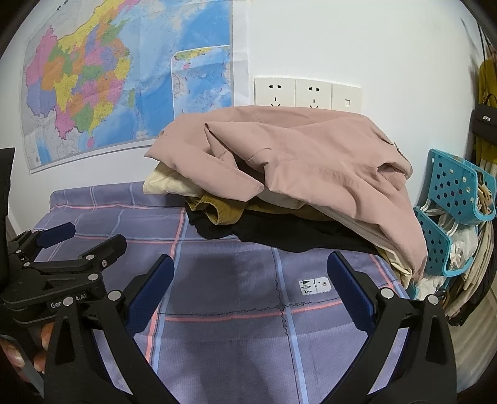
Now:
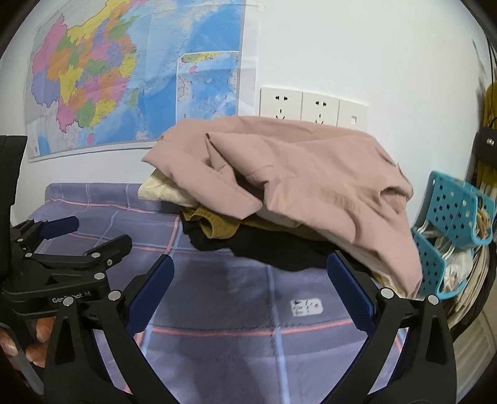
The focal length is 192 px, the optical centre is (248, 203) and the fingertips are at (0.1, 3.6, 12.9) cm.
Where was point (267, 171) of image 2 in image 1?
[265, 153]
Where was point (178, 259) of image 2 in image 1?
[185, 249]
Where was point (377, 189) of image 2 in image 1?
[374, 166]
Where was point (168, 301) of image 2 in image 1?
[178, 290]
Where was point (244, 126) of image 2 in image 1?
[241, 115]
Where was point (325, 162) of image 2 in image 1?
[321, 144]
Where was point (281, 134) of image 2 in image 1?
[278, 120]
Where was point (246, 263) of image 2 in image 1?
[252, 247]
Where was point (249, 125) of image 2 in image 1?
[245, 114]
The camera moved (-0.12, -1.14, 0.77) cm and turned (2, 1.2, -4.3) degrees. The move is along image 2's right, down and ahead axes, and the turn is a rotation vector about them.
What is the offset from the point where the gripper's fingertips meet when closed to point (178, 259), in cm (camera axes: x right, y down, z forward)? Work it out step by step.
In image 1: (185, 249)
Lens distortion: small
Without the rotation = (185, 249) rotated by (-2, -1.2, 4.3) degrees = (176, 251)
Shift in y = 251 - 259 = -8 px, too small to triangulate
Depth by eye ≈ 25.9 cm
Right of the camera ≈ -10.4 cm
Down from the camera ≈ 8.1 cm
From the fingertips = (right, down, depth) - fingertips = (-10.4, 8.1, 25.9) - (0.1, 3.6, 12.9) = (-10.5, 4.5, 13.0) cm
Between the fingers? no
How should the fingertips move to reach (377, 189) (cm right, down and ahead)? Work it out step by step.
In image 1: (374, 166)
Lens distortion: too large to triangulate
Depth by eye ≈ 21.9 cm
Right of the camera ≈ 17.7 cm
Down from the camera ≈ -1.9 cm
From the fingertips = (right, down, depth) - fingertips = (17.7, -1.9, 21.9) - (0.1, 3.6, 12.9) = (17.6, -5.5, 9.0) cm
Between the fingers? no
